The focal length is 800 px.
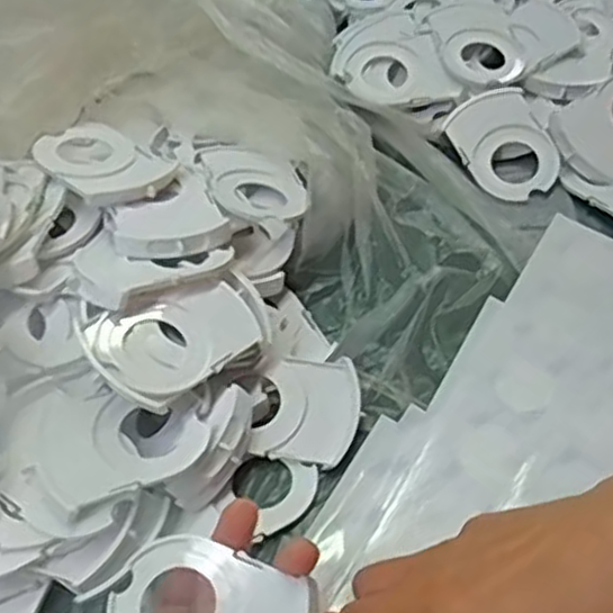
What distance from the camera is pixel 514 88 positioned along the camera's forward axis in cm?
51.3

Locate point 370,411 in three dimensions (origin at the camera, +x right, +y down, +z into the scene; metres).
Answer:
(0.034, 0.055, 0.410)

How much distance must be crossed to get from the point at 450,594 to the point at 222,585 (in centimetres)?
9.2

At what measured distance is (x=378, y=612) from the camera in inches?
11.82

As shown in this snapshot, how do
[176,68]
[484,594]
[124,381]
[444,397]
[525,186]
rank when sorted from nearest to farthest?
1. [484,594]
2. [124,381]
3. [444,397]
4. [525,186]
5. [176,68]

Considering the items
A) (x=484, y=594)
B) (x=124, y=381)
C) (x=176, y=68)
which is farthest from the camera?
(x=176, y=68)

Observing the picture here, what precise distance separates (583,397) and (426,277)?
10.1 centimetres

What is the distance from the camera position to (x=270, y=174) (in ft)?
1.54

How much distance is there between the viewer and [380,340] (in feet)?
1.40

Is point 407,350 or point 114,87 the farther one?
point 114,87

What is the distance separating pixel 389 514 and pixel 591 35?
358mm

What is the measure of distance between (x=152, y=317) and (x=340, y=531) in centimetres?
13.6

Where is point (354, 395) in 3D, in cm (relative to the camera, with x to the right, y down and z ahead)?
(2.5, 4.6, 40.7)

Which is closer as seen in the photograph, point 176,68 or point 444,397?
point 444,397

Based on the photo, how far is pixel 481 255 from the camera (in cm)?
45.0

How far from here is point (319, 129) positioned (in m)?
0.48

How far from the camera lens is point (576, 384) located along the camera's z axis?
39.6 cm

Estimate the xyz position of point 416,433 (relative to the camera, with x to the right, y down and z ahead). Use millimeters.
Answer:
(56, 64, 395)

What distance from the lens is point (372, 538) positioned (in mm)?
364

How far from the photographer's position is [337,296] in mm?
456

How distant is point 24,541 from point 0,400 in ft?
0.21

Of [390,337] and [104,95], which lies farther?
[104,95]

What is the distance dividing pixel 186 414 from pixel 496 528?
6.26 inches
